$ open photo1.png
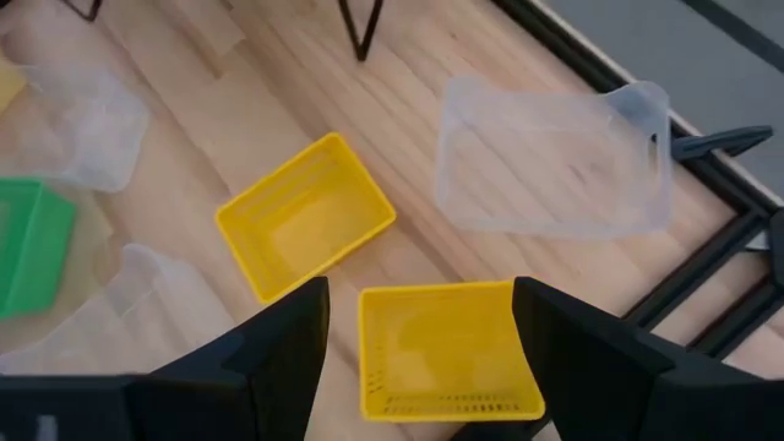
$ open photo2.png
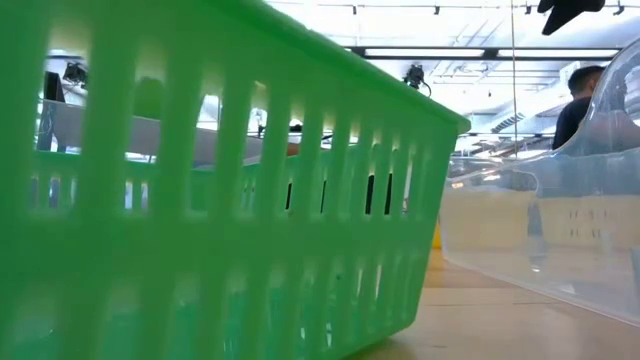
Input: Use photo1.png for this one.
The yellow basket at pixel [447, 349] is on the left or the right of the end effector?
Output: right
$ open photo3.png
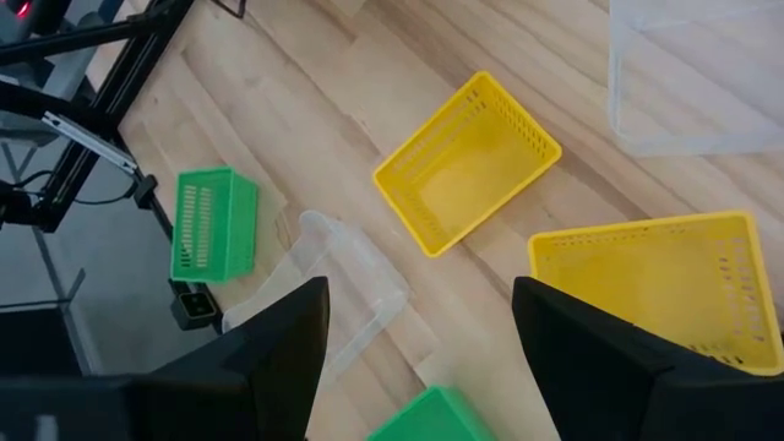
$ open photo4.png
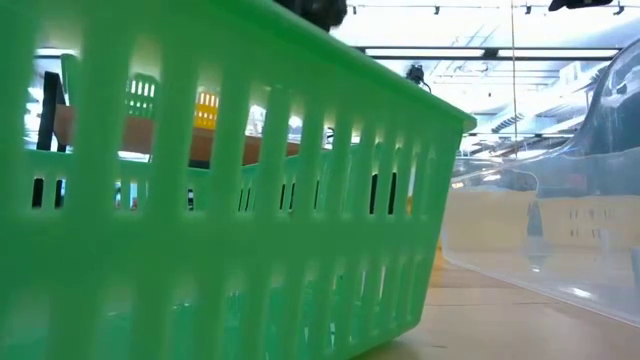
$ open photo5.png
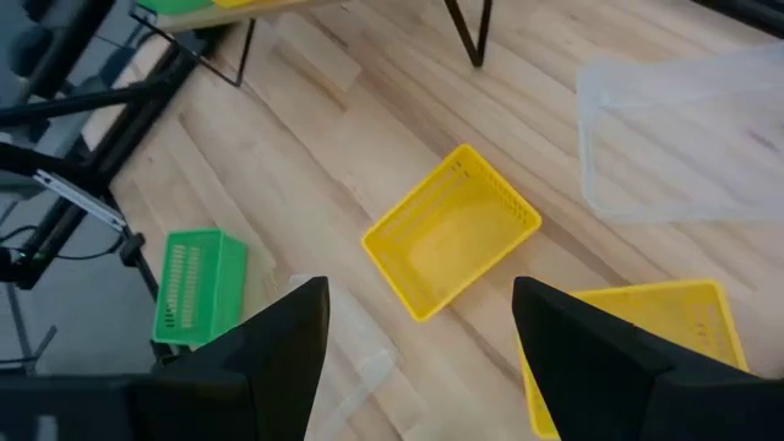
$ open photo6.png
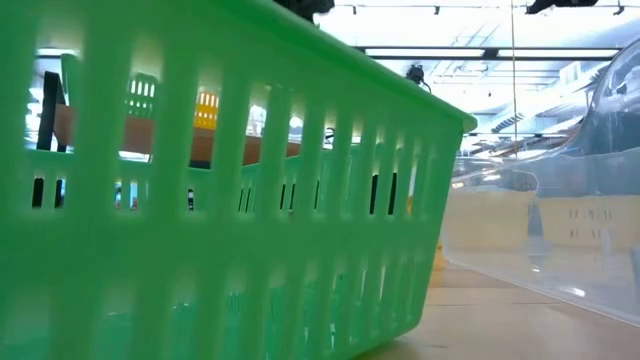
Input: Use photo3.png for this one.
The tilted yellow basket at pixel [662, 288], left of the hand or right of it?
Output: right
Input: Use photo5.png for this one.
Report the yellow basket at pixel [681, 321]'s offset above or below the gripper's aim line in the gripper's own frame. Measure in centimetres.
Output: 14.0 cm down
